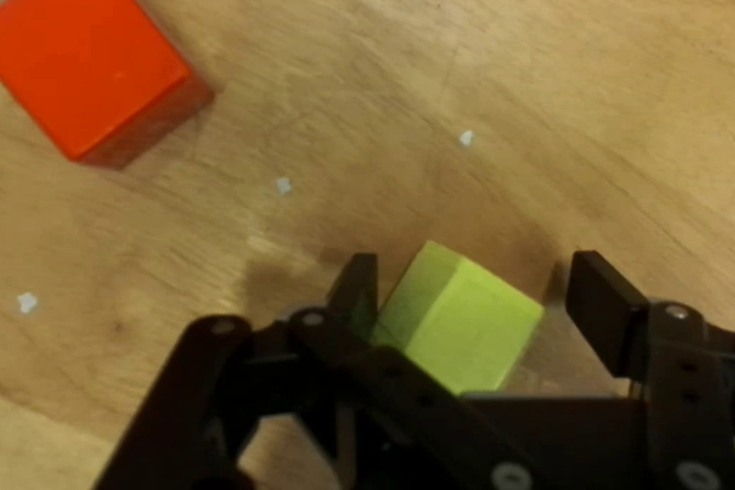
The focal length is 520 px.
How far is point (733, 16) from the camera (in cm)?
18.1
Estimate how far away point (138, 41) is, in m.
0.13
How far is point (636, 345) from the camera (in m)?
0.12
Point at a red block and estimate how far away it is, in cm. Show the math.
Position in the image: (74, 61)
Edge pixels: (30, 116), (147, 14)
Size in the image = sqrt((147 - 30)**2 + (116 - 14)**2) = 155 px
Real size ~ 4.0 cm
Depth = focal length * real size / size in the image = 520 * 4.0 / 155 = 13.4 cm
